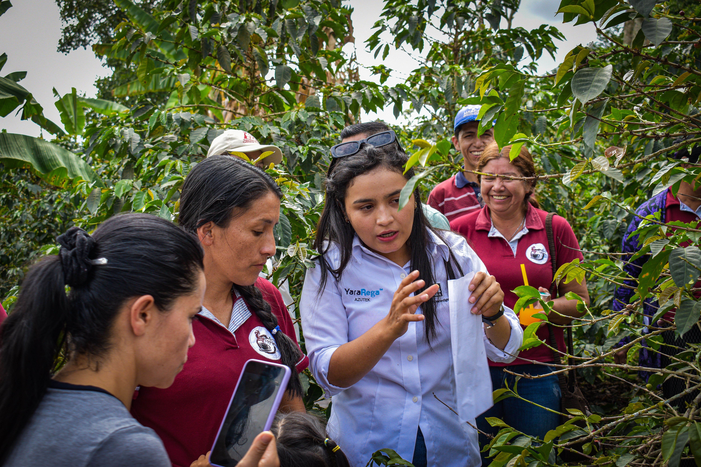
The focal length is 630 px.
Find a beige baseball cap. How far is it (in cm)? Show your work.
Location: (242, 145)
Edge pixels: (212, 141), (282, 153)
Size in the image = sqrt((282 - 212)^2 + (153 - 141)^2) = 71 px
Real size: about 19.9 cm
Distance from the camera = focal length * real size / size in the image = 630 * 19.9 / 71 = 176.6 cm
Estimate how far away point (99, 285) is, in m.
0.886
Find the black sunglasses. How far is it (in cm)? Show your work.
Location: (369, 140)
Edge pixels: (331, 151), (396, 136)
Size in the image = sqrt((396 - 331)^2 + (151 - 136)^2) = 67 px
Real size: about 14.1 cm
Distance from the camera = focal length * real size / size in the image = 630 * 14.1 / 67 = 132.6 cm
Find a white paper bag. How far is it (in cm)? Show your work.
Location: (467, 352)
Edge pixels: (460, 278), (474, 418)
Size in the image = sqrt((474 - 460)^2 + (418 - 278)^2) = 141 px
Real size: about 26.1 cm
Distance from the camera = focal length * real size / size in the image = 630 * 26.1 / 141 = 116.6 cm
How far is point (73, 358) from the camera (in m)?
0.881
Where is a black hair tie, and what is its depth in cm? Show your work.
Location: (76, 255)
Edge pixels: (76, 227), (77, 285)
Size in the image = sqrt((77 - 76)^2 + (285 - 227)^2) = 58 px
Real size: about 8.1 cm
Distance from the camera = focal length * real size / size in the image = 630 * 8.1 / 58 = 88.0 cm
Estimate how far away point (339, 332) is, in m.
1.238
